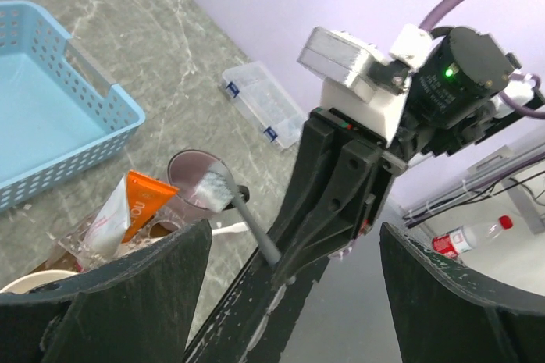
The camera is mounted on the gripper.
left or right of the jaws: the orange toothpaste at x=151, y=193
Left
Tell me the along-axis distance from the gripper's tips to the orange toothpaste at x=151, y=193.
119 millimeters
